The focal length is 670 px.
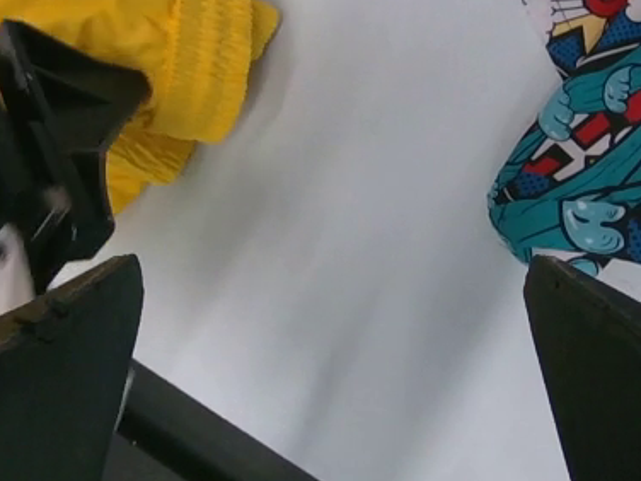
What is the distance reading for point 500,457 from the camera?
36.1 cm

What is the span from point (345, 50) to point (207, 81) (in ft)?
0.32

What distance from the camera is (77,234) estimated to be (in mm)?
229

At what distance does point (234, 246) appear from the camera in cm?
40.1

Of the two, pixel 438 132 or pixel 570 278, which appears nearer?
pixel 570 278

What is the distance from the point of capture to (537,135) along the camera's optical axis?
1.104ft

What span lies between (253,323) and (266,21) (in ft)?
0.58

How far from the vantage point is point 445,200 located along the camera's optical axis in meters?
0.37

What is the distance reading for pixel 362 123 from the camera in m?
0.38

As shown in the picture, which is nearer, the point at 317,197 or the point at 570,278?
the point at 570,278

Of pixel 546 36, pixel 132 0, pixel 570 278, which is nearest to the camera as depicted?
pixel 570 278

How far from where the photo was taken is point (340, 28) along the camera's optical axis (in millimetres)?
388

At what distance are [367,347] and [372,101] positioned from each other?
5.52 inches

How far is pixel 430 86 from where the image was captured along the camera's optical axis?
0.37 metres

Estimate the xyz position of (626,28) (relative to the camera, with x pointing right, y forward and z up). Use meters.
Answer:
(0.154, 0.322, 0.106)

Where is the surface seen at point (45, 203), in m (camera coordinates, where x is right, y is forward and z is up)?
(-0.092, 0.225, 0.013)

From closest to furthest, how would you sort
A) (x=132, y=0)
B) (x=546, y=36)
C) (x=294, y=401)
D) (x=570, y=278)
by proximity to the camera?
(x=570, y=278) → (x=132, y=0) → (x=546, y=36) → (x=294, y=401)

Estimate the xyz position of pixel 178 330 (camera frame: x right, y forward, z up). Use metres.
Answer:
(-0.085, 0.408, -0.053)

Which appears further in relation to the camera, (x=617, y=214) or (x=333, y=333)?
(x=333, y=333)

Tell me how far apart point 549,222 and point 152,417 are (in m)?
0.26

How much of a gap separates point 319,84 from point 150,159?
0.352ft

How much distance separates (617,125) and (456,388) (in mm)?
162

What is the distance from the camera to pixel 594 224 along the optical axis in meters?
0.32
